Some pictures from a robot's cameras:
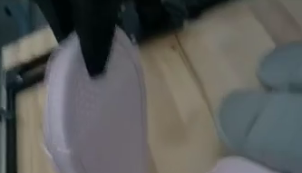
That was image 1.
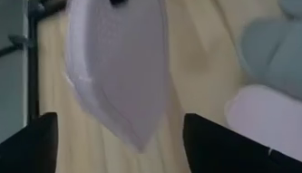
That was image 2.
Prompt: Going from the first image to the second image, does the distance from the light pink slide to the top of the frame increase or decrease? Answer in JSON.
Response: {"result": "decrease"}

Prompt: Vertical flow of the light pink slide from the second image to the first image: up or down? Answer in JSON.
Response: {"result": "down"}

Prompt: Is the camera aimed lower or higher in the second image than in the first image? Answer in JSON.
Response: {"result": "lower"}

